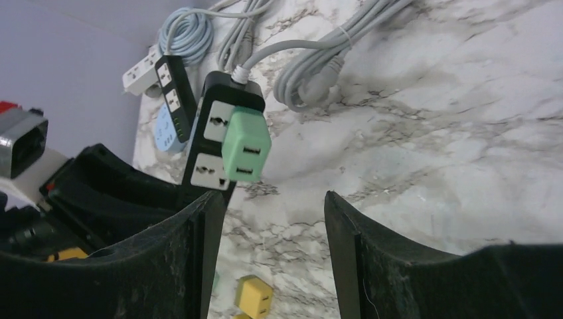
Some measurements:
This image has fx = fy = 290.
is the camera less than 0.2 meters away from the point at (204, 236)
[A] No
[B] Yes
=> B
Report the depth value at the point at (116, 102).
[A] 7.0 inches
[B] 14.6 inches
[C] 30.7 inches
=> C
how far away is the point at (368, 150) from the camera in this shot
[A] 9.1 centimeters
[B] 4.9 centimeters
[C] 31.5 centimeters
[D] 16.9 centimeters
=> C
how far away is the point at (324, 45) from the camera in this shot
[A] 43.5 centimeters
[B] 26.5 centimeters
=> B
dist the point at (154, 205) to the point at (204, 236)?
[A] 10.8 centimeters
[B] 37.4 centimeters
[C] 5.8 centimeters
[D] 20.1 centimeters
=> D
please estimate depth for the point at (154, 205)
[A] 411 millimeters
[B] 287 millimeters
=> B
